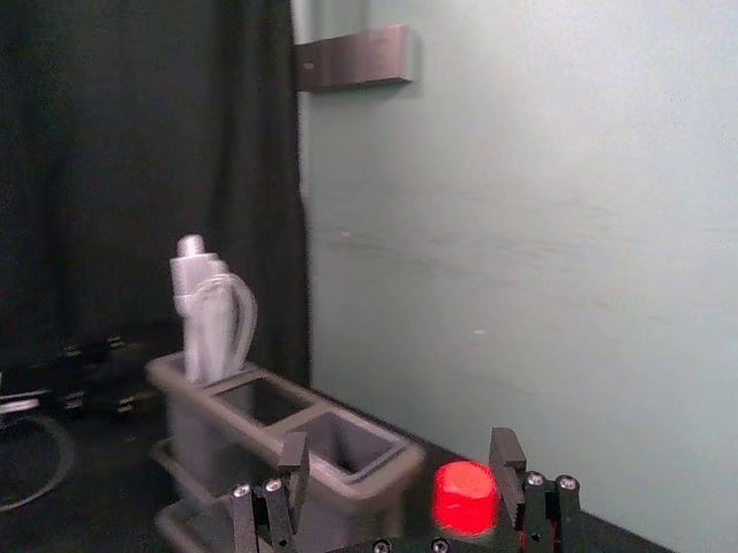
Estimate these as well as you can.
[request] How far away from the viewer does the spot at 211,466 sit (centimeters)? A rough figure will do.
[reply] About 36 cm
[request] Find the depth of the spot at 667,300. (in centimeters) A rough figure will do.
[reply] About 62 cm
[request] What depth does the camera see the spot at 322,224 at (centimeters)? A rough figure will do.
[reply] About 101 cm
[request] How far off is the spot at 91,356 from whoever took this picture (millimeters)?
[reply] About 470 mm
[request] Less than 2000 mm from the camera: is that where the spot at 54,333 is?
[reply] Yes
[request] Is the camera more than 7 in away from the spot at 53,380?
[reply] Yes
